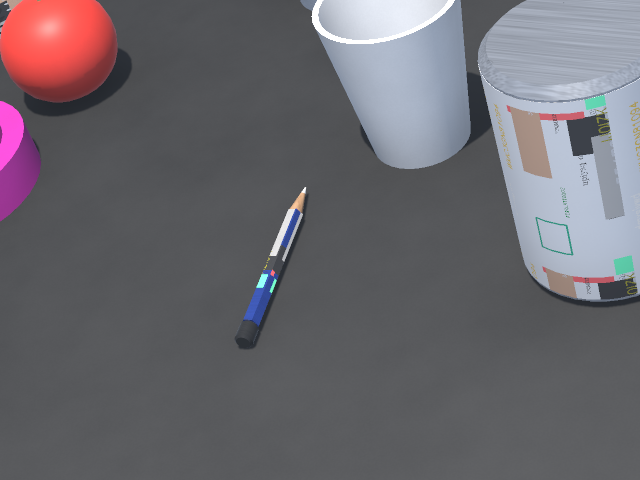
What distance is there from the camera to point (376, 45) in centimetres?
64.9

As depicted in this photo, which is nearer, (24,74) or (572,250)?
(572,250)

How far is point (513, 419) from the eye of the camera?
0.57 metres

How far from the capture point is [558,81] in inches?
21.23

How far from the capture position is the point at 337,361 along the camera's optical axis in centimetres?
62.0

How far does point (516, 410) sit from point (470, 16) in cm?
28.7

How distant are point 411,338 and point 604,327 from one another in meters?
0.08

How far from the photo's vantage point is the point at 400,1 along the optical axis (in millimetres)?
706

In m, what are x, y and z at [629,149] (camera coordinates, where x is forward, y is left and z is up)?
(0.552, -0.115, 0.034)

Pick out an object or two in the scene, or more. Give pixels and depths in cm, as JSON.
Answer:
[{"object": "pencil", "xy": [270, 274], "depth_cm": 66.1}]

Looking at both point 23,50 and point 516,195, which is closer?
point 516,195

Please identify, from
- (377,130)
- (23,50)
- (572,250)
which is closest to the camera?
(572,250)

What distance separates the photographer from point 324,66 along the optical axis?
0.79m

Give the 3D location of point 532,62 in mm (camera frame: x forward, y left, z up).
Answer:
(552, -79, 66)

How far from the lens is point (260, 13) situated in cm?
85.2

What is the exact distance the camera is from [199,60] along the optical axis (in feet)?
2.73

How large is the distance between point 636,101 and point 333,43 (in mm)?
166

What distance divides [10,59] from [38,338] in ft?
0.63
